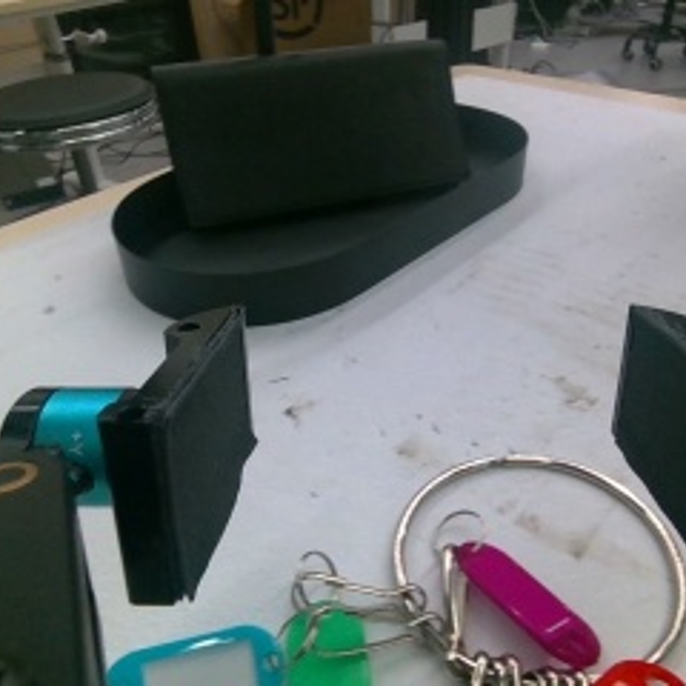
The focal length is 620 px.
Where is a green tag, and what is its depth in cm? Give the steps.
Pixel: (332, 638)
Edges: (287, 644), (364, 644)
Size in the image = 364 - 287 = 77 px
Real size ~ 2.1 cm
Distance from the camera = focal length * real size / size in the image = 620 * 2.1 / 77 = 16.9 cm
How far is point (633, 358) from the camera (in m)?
0.108
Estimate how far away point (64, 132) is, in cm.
99.5
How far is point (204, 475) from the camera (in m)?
0.084
